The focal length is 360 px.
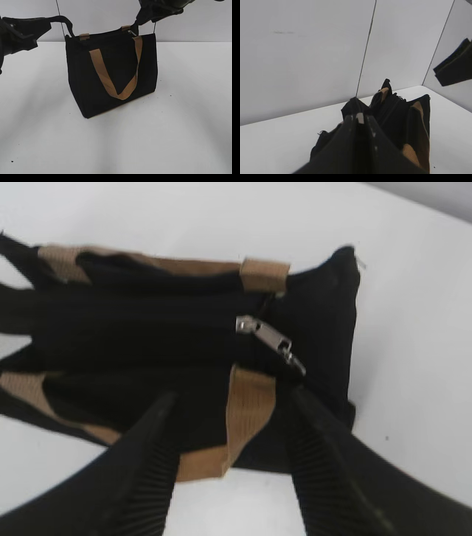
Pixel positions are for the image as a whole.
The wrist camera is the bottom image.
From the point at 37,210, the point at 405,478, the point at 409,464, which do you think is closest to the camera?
the point at 405,478

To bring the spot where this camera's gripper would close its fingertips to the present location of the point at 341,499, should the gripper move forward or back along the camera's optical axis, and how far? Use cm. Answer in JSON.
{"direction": "back", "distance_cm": 5.0}

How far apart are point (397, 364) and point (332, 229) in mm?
159

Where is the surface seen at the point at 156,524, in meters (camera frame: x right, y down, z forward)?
(-0.020, 0.044, 0.090)

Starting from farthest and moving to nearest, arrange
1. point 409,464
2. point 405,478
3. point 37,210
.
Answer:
point 37,210, point 409,464, point 405,478

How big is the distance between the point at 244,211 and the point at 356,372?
22.3 cm

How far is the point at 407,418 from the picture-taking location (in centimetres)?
30.6

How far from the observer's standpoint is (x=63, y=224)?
1.481ft

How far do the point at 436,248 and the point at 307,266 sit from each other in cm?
12.4

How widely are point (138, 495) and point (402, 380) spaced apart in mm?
294

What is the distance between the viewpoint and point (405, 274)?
35.3cm

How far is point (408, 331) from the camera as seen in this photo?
1.093 feet

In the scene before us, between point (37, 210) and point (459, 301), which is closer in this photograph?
point (459, 301)

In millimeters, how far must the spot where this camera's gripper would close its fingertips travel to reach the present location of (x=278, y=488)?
226

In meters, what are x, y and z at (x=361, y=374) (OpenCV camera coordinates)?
(0.111, 0.026, 0.326)

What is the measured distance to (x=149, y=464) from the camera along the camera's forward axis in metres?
0.082

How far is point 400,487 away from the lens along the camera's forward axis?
2.71 inches

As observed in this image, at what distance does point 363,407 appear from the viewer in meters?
0.317

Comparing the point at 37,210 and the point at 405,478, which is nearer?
the point at 405,478

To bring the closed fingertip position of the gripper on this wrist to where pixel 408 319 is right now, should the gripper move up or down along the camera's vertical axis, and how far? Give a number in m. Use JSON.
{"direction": "up", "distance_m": 0.050}

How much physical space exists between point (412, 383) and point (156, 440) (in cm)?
28.3

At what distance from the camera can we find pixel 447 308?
0.337m

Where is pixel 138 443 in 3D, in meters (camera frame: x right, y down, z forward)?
(-0.023, 0.023, 0.086)

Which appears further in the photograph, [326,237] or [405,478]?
[326,237]

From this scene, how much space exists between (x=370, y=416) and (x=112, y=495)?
285 mm

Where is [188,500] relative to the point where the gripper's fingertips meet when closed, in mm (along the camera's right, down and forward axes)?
(-45, 117, 212)

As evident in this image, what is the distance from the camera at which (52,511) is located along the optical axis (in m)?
0.060
